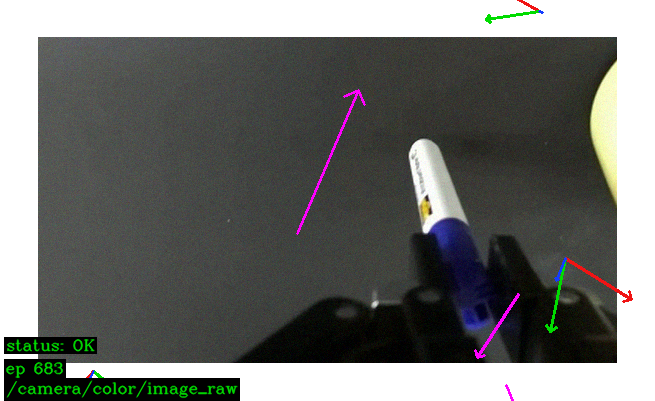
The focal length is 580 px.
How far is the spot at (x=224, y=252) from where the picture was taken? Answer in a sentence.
I'd say 37.0 cm.
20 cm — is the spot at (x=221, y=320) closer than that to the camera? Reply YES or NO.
NO
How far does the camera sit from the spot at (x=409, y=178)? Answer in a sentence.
That's 31.8 cm.
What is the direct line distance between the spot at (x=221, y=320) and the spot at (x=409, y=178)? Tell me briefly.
About 17.5 cm.
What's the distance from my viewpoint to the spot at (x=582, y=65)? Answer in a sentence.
The spot at (x=582, y=65) sits about 26.8 cm away.
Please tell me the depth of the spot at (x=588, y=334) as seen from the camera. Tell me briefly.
10.6 cm.
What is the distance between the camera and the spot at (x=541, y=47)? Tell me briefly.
26.7 cm, roughly.
